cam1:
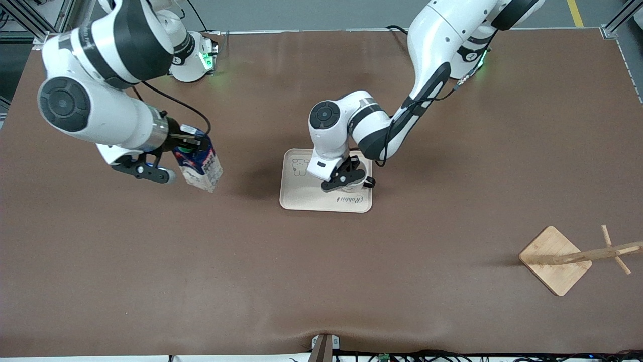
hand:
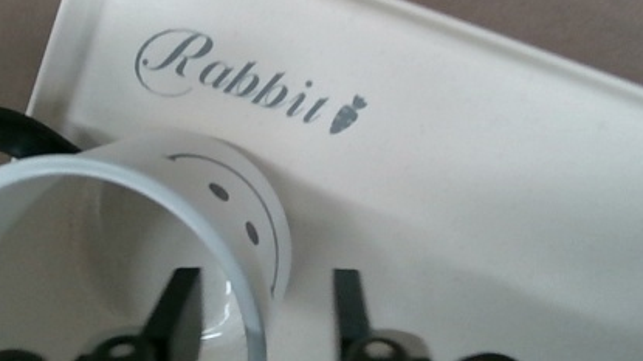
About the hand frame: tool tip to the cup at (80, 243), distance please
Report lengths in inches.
4

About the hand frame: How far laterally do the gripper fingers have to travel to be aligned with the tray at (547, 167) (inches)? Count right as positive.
4

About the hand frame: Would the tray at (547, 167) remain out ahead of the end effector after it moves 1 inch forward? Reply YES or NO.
YES

